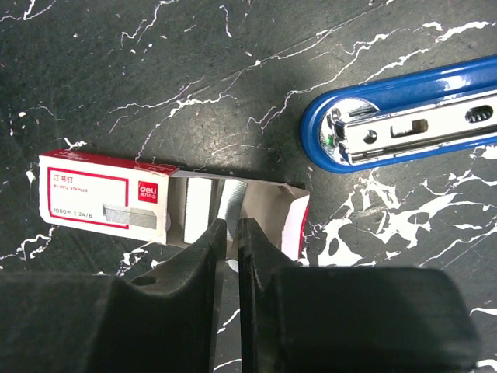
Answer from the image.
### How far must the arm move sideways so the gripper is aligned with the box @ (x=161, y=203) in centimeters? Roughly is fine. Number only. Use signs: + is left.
3

